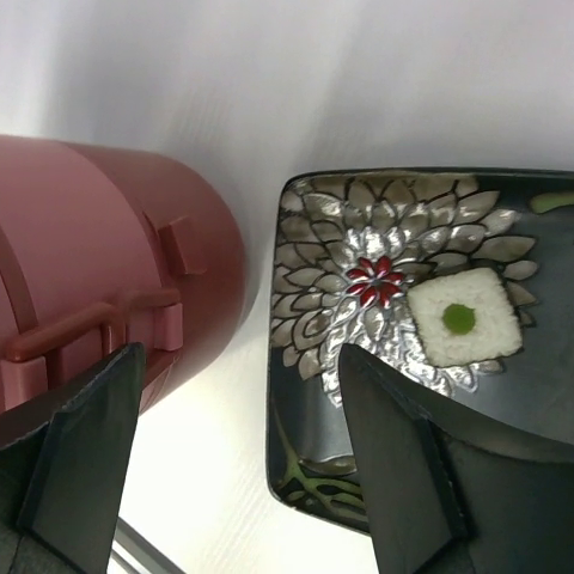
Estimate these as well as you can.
How wide should I open the fingers to get around the small white square?
Answer:
To grasp the small white square, the gripper must open about 4.0 centimetres.
How far off is the small white square from whoever took this picture?
Answer:
The distance from the camera to the small white square is 20.0 centimetres.
